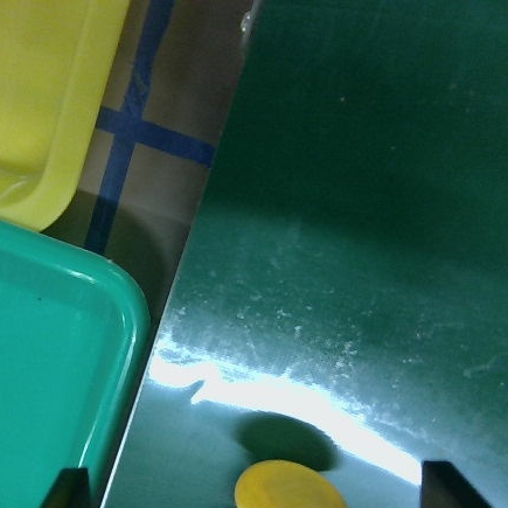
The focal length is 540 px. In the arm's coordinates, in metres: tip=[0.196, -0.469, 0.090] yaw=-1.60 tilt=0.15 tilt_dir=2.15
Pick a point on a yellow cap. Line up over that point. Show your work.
Yellow cap: pixel (293, 506)
Spot straight below the gripper: (256, 428)
Gap right in the image ≈ 0.013 m
Gap up in the image ≈ -0.018 m
Image right, in the arm's axes = (cos(yaw), sin(yaw)) = (cos(-1.60), sin(-1.60)) = (-0.029, -1.000)
Image up, in the arm's axes = (-sin(yaw), cos(yaw)) = (1.000, -0.029)
Move = gap right × image right + gap up × image up = 0.013 × (-0.029, -1.000) + (-0.018) × (1.000, -0.029) = (-0.018, -0.012) m
Target = tip + move = (0.196, -0.469) + (-0.018, -0.012) = (0.178, -0.481) m
Distance to move = √((-0.018)² + (-0.012)²) = 0.022 m
Lined up before the move (within 0.02 m)? 0.022 ≥ 0.02, so no
